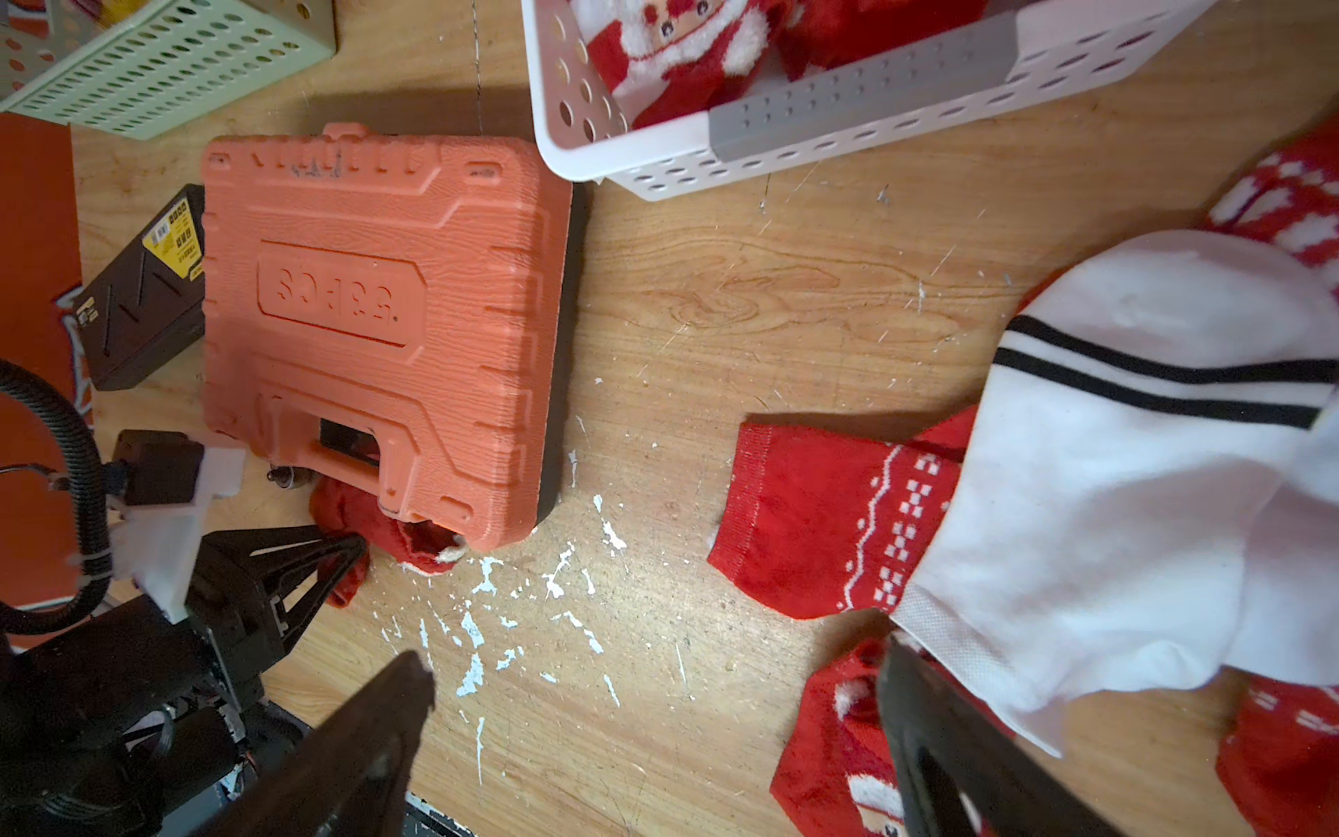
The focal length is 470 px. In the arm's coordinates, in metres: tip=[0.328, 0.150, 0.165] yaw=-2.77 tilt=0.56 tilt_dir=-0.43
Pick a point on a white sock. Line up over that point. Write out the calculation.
White sock: pixel (1124, 506)
Going straight down, the gripper lands at: (773, 504)
Offset right in the image ≈ 0.117 m
Offset up in the image ≈ 0.018 m
Image right, in the arm's axes = (cos(yaw), sin(yaw)) = (cos(-2.77), sin(-2.77)) = (-0.932, -0.363)
Image up, in the arm's axes = (-sin(yaw), cos(yaw)) = (0.363, -0.932)
Move = offset right × image right + offset up × image up = 0.117 × (-0.932, -0.363) + 0.018 × (0.363, -0.932) = (-0.103, -0.059) m
Target = tip + move = (0.328, 0.150) + (-0.103, -0.059) = (0.225, 0.091) m
Length of the move = √((-0.103)² + (-0.059)²) = 0.119 m
Lined up before the move (within 0.02 m)? 0.119 ≥ 0.02, so no
